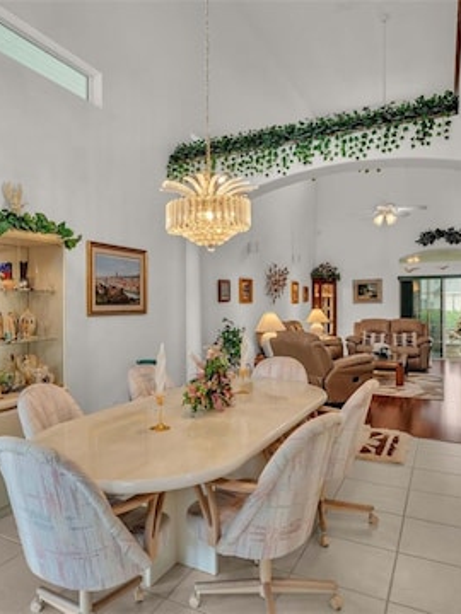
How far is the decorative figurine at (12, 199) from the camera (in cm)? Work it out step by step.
Edges: (12, 181), (13, 212)
Real size: about 23.4 cm
Size in pixels = sqrt((13 - 12)^2 + (212 - 181)^2) = 31 px
Focal length: about 440 px
Distance from the camera = focal length * real size / size in pixels = 440 * 23.4 / 31 = 332.1 cm
